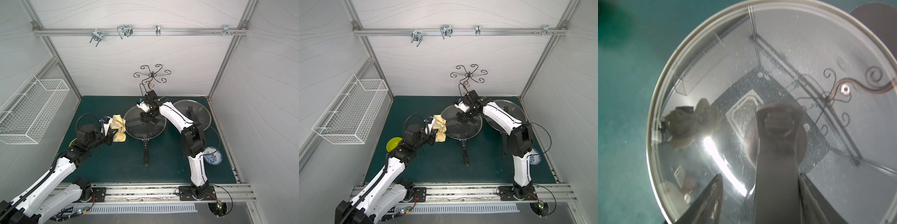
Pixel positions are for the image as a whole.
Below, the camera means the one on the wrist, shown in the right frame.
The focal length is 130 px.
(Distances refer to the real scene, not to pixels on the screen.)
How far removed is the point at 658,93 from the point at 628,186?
248mm

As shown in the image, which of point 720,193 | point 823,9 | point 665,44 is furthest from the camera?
point 665,44

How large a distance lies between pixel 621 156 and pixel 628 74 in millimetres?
164

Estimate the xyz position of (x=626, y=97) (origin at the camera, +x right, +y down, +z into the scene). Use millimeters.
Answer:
(-259, -29, 288)

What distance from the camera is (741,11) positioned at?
156 millimetres

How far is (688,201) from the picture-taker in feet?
0.618

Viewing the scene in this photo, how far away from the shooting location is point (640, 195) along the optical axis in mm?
272

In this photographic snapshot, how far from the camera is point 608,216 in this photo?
281 mm

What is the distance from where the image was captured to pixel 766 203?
0.079 metres

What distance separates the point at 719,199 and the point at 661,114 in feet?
0.404

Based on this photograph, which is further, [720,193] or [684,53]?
[684,53]

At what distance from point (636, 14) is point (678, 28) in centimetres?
10.8

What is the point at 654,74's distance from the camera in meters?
0.281

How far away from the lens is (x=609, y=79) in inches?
11.70

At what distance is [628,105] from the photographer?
287 mm

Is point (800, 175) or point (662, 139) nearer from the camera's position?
point (800, 175)

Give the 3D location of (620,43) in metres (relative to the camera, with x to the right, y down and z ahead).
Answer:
(-0.281, -0.142, 0.298)
